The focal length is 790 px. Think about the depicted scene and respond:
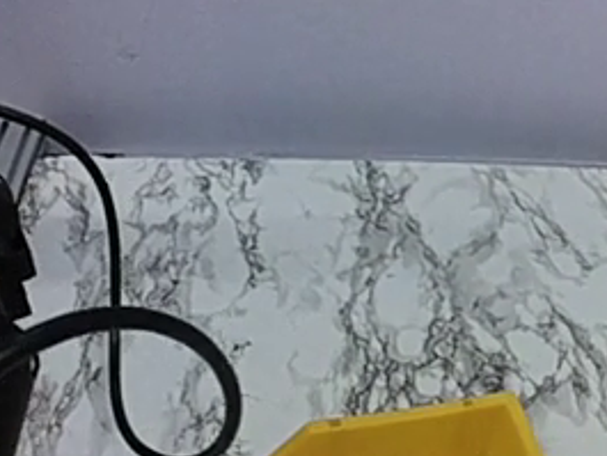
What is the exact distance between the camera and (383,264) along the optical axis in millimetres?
702

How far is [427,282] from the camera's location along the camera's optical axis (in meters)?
0.69

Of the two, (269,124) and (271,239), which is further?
(269,124)

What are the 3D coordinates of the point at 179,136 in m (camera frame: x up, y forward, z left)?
(0.102, 0.877, 0.139)

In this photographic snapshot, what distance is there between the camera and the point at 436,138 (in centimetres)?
89.6

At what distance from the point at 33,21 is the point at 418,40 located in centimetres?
40.3

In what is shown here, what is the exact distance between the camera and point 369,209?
761 millimetres

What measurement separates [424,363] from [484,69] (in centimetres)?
37.2

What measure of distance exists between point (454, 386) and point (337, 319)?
0.11 meters

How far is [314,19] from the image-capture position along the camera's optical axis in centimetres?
79.2

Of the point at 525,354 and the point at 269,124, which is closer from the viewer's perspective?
the point at 525,354

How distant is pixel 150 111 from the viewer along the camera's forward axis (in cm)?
85.3

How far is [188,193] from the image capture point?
764 mm

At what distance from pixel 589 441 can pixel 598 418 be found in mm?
27

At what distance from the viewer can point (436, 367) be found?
2.019 ft

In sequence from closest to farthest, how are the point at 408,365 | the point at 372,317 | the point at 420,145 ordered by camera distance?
the point at 408,365 → the point at 372,317 → the point at 420,145

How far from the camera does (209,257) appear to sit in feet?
2.29

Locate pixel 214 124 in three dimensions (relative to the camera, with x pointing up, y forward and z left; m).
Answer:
(0.114, 0.871, 0.100)

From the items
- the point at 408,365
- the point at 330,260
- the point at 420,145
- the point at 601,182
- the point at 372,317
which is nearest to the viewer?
the point at 408,365

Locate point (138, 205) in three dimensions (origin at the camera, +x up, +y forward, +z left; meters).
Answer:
(0.022, 0.747, 0.158)

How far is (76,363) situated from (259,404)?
149mm

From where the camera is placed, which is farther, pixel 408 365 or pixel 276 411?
pixel 408 365

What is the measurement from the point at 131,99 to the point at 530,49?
436 millimetres
